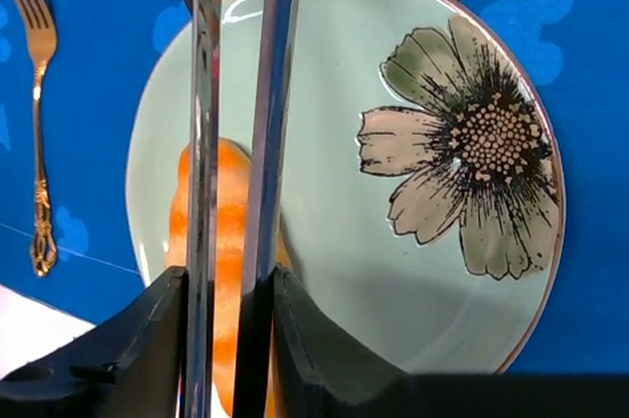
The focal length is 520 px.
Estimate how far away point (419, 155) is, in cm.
20.8
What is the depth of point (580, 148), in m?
0.18
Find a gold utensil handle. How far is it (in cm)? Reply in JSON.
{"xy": [43, 250], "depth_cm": 34.7}
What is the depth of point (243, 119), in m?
0.24
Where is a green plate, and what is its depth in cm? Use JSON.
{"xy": [425, 201], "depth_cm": 20.9}
